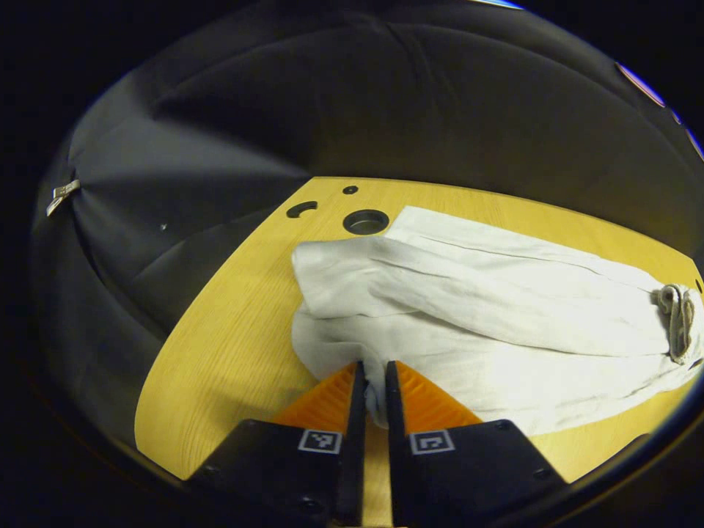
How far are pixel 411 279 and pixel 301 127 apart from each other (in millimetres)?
275

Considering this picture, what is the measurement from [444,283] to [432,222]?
11.4 centimetres

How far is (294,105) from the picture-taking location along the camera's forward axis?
0.233 meters

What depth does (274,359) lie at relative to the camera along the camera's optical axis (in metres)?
0.167

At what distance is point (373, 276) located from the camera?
0.172m

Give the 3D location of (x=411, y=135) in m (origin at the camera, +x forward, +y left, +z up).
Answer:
(0.246, -0.069, 0.184)

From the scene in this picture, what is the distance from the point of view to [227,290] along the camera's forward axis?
0.228 meters

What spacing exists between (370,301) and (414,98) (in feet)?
0.820

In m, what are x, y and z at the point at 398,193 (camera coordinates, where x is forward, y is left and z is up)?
(0.309, -0.063, 0.111)

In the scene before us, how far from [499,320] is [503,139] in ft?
0.784

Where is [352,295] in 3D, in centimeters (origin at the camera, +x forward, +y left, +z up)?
(17.4, 0.0, -2.6)

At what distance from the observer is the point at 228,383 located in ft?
0.499

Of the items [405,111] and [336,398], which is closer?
[336,398]

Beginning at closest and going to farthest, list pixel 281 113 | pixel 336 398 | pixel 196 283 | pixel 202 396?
pixel 336 398
pixel 202 396
pixel 281 113
pixel 196 283

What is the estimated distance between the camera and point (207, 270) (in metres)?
0.428

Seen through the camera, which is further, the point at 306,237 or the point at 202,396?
the point at 306,237

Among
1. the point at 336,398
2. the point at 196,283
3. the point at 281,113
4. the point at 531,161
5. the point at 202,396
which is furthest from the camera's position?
the point at 196,283

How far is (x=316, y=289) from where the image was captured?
0.571 ft

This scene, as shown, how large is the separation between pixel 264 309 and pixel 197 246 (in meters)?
0.310

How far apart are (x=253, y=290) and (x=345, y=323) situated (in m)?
0.111

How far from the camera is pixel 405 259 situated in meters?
0.167

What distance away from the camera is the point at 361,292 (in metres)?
0.174

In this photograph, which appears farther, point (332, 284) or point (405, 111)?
point (405, 111)
